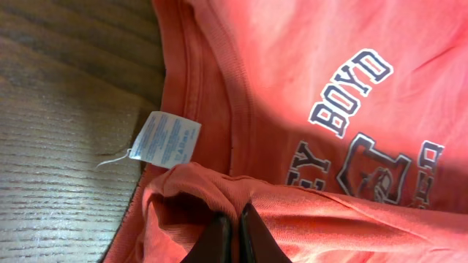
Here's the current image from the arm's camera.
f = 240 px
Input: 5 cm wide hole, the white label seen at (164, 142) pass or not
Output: yes
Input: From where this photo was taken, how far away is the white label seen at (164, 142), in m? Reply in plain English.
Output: Relative to the camera, the white label seen at (164, 142) sits at a depth of 0.148 m.
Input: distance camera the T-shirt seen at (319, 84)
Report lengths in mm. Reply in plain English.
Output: The camera is separated from the T-shirt seen at (319, 84) by 197 mm.
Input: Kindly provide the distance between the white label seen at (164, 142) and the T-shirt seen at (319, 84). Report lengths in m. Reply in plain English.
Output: The T-shirt seen at (319, 84) lies at a distance from the white label seen at (164, 142) of about 0.132 m.
